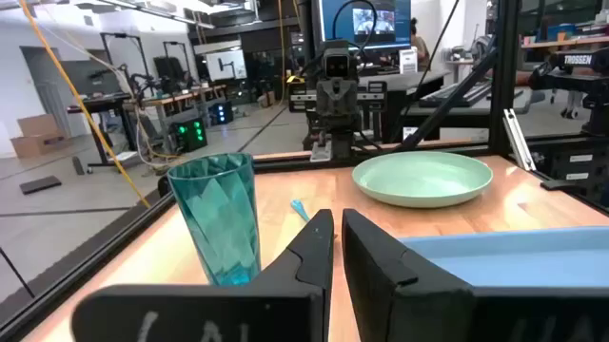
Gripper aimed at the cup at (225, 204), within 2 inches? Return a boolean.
False
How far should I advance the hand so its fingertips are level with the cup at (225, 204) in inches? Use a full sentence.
In the gripper's forward direction, the gap from the tips to the cup at (225, 204) measures 7.3 inches.
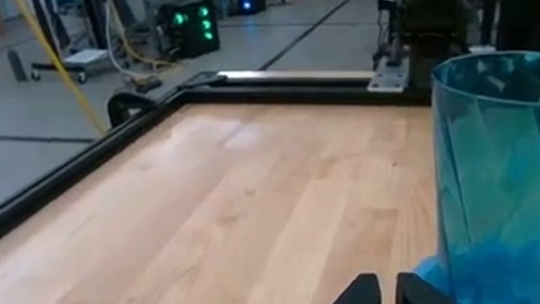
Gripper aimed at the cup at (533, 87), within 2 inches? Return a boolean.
False
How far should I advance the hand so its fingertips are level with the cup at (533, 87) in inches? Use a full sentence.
In the gripper's forward direction, the gap from the tips to the cup at (533, 87) measures 7.1 inches.
